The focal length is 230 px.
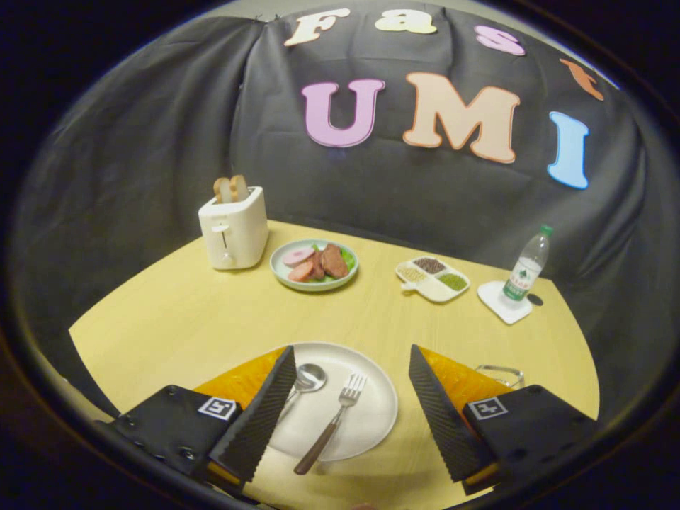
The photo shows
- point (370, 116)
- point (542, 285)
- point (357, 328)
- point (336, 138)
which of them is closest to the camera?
point (357, 328)

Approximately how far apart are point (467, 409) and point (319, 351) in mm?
292

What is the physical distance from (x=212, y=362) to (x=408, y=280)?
0.448m

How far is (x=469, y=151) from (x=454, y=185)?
0.140m

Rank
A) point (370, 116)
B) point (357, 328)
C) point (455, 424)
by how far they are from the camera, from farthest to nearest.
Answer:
point (370, 116)
point (357, 328)
point (455, 424)

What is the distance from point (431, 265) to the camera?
1.934 feet

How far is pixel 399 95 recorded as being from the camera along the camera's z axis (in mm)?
552

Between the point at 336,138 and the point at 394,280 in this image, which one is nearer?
the point at 394,280

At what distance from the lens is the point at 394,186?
71.9 centimetres

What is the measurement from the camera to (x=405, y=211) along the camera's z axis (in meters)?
0.746

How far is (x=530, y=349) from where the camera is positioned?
1.005 ft

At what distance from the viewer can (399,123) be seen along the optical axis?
605mm

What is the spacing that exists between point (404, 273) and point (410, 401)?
350 mm

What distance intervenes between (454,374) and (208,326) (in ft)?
1.358

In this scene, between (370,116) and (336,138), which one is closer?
(370,116)

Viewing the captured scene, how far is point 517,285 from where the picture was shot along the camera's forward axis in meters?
0.401

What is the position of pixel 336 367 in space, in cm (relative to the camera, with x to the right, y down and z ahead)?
(-0.9, 19.0, 30.4)

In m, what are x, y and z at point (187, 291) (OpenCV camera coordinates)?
(-0.356, 0.091, 0.448)

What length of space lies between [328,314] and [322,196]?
0.561 metres

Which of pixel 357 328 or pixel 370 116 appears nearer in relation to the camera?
pixel 357 328

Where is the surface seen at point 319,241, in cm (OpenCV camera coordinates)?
(-5.7, -4.5, 64.9)

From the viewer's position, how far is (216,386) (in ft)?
0.268

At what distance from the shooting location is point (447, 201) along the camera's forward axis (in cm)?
67.0
